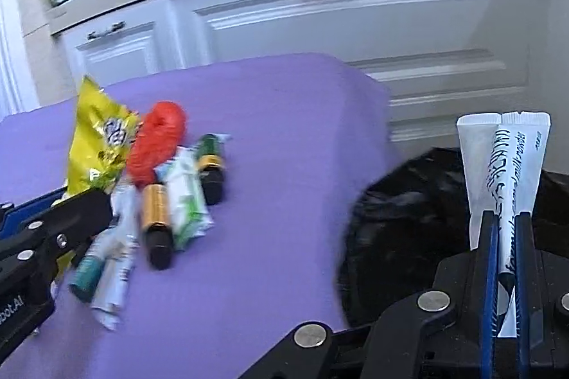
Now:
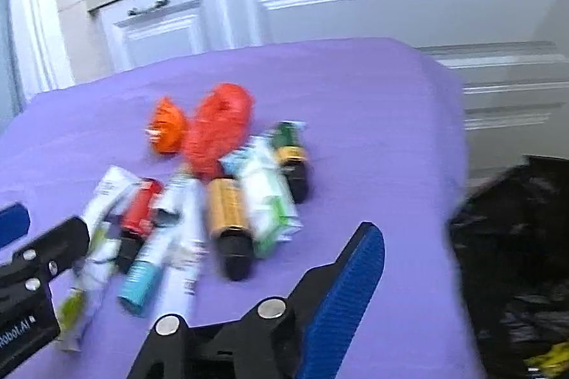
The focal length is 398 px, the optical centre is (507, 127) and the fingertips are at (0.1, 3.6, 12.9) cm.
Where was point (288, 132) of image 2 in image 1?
[211, 143]
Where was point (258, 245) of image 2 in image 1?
[176, 238]
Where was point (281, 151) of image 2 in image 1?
[202, 159]
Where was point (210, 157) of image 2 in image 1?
[146, 167]
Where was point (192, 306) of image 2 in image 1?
[125, 291]
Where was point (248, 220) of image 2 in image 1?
[169, 217]
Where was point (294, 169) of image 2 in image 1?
[209, 174]
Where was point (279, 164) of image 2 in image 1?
[198, 170]
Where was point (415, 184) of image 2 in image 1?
[315, 184]
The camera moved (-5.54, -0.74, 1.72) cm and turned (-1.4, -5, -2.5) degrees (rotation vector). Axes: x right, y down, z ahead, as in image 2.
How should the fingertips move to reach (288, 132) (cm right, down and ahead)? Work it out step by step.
Same point in image 1: (211, 143)
Lens distortion: too large to triangulate
Estimated depth ≈ 24.8 cm
Right of the camera ≈ -15.3 cm
Down from the camera ≈ 0.4 cm
Offset = (right, down, depth) − fingertips = (-15.3, 0.4, 24.8) − (0.1, 3.6, 12.9) = (-15.4, -3.2, 11.9) cm
Would closing now pinch that exact spot? no
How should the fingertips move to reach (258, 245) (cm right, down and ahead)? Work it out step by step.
Same point in image 1: (176, 238)
Lens distortion: too large to triangulate
Estimated depth ≈ 16.8 cm
Right of the camera ≈ -12.8 cm
Down from the camera ≈ 6.1 cm
Offset = (right, down, depth) − fingertips = (-12.8, 6.1, 16.8) − (0.1, 3.6, 12.9) = (-12.9, 2.5, 3.9) cm
Would closing now pinch that exact spot? no
